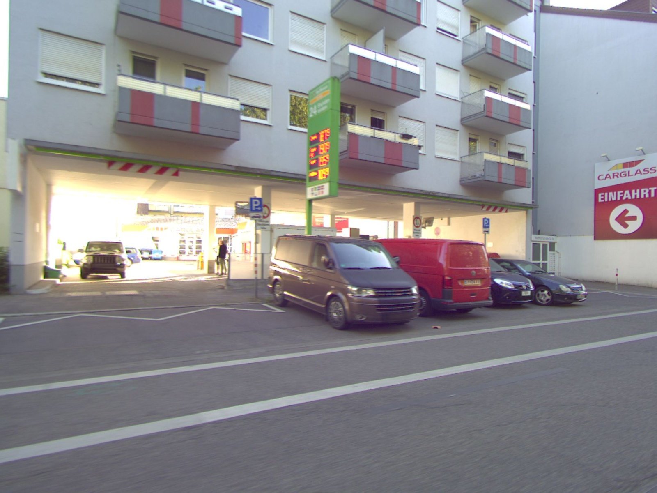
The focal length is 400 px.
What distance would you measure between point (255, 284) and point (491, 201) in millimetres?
13187

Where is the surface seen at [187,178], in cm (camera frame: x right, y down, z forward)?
(-520, -239, 1492)

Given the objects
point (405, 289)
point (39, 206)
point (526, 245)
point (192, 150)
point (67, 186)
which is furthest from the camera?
point (526, 245)

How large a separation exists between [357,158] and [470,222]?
42.1 feet

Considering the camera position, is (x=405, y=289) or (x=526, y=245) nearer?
(x=405, y=289)

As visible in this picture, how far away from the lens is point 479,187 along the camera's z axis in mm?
20624

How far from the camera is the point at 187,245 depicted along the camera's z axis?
53.0m

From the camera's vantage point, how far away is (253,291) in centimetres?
1286

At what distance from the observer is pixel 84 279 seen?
15505 mm

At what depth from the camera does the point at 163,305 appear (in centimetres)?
1001

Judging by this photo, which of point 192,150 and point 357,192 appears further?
point 357,192

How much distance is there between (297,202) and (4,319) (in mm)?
15260

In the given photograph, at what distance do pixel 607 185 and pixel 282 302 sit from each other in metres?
19.7

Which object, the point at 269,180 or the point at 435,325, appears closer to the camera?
the point at 435,325

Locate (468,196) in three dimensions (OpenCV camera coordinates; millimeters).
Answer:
(6707, -2276, 19487)

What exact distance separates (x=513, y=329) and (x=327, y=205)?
15721 millimetres

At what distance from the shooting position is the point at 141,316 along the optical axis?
862cm

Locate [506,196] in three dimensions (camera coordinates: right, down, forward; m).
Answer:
(9.52, -2.59, 21.72)

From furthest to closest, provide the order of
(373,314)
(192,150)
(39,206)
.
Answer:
(39,206) → (192,150) → (373,314)

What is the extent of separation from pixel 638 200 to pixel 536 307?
1367 centimetres

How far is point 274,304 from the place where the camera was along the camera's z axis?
1062 cm

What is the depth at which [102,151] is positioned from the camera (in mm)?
11502

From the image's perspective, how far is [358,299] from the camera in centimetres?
793
